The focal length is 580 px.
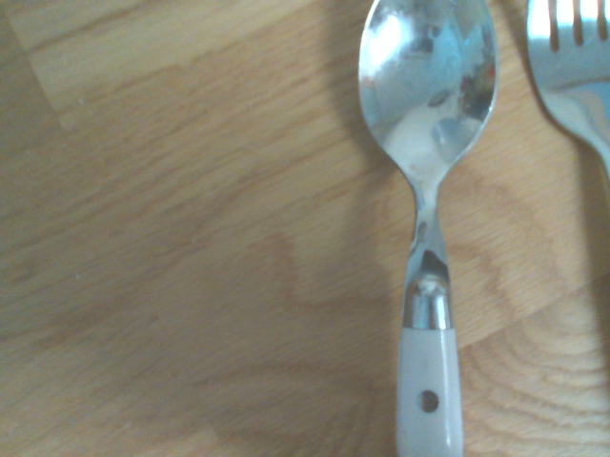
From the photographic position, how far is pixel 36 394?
157 millimetres

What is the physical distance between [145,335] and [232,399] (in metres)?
0.029

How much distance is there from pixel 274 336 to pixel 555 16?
0.120 metres

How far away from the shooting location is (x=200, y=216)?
0.526ft

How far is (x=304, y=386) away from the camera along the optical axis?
160 millimetres

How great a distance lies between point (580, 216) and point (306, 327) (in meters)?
0.085

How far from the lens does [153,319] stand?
15.9 centimetres

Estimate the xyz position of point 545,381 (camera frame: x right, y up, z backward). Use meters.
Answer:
(0.067, -0.045, -0.164)

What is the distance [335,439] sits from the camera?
0.524ft

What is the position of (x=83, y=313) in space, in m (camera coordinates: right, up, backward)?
(-0.061, -0.025, -0.159)

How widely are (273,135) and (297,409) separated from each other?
0.076 meters

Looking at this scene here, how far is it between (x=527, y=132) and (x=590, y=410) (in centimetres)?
8.1

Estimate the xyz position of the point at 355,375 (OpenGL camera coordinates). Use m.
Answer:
(0.014, -0.042, -0.161)

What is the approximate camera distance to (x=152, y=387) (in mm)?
158

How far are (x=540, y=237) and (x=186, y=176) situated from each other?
10.2 cm

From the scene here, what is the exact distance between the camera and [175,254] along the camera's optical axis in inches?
6.29

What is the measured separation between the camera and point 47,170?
0.159m

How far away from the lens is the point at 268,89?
0.162m
